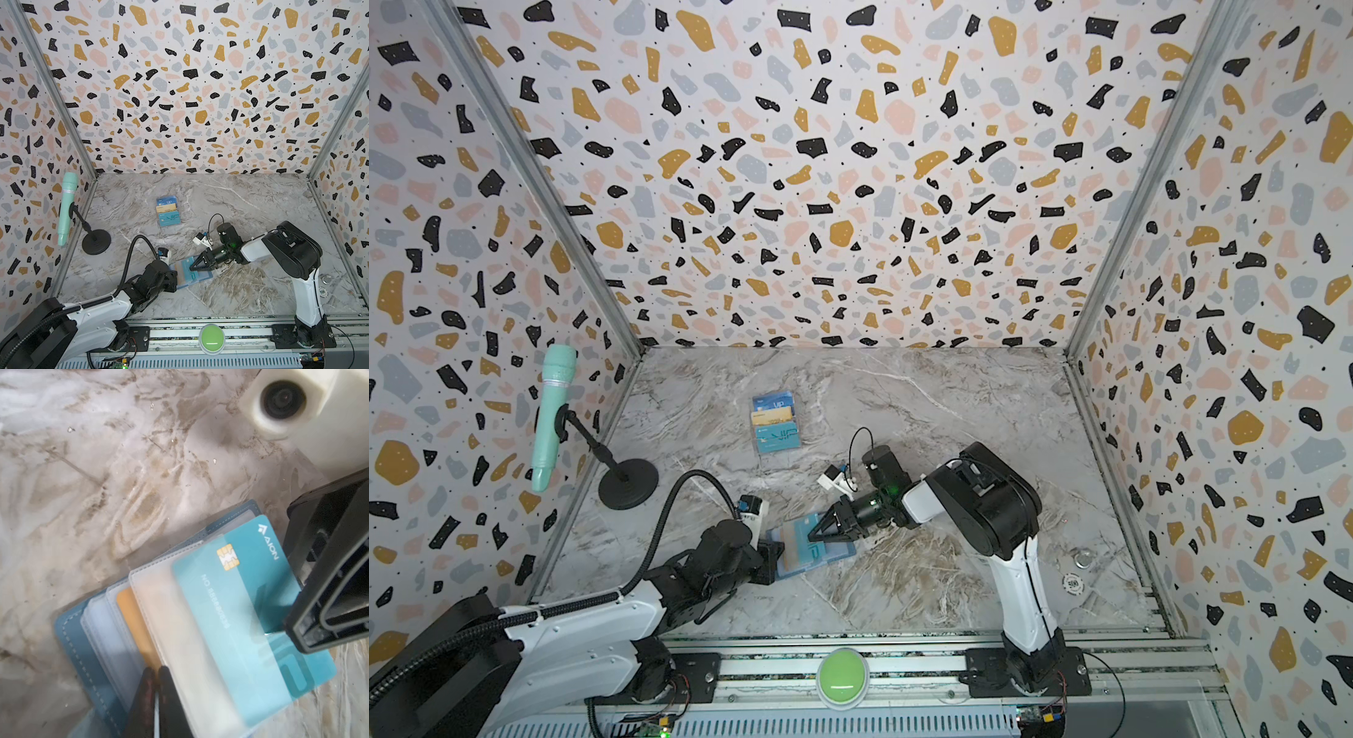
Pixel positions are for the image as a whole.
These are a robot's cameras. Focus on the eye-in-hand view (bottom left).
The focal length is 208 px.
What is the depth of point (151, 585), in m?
0.101
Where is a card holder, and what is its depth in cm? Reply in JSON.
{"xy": [75, 643], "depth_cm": 9.3}
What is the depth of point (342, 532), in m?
0.093
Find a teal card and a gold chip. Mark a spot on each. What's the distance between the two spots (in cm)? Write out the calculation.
Teal card: at (242, 612), depth ≈ 10.1 cm
Gold chip: at (226, 557), depth ≈ 10.2 cm
Offset across the image ≈ 2.6 cm
Depth offset = 10.2 − 10.1 = 0.1 cm
Total distance = √(offset across the image² + depth offset²) = √(2.6² + 0.1²) = 2.6 cm
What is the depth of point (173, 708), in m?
0.070
